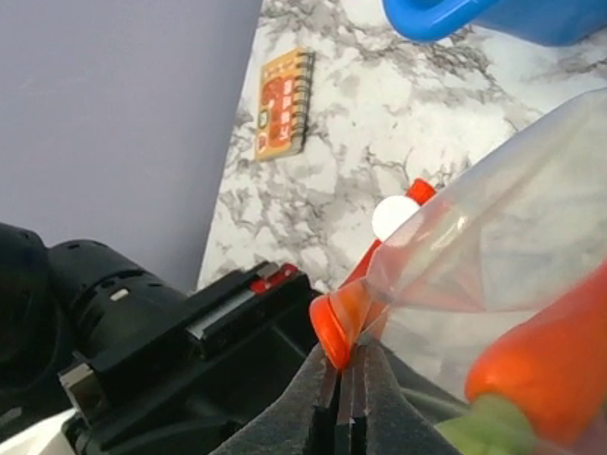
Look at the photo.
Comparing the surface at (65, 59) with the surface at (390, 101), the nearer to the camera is the surface at (390, 101).
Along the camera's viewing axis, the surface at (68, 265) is 29 centimetres out.
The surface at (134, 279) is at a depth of 28 centimetres.
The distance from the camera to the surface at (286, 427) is 9 centimetres.
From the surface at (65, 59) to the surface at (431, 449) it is 70 centimetres.
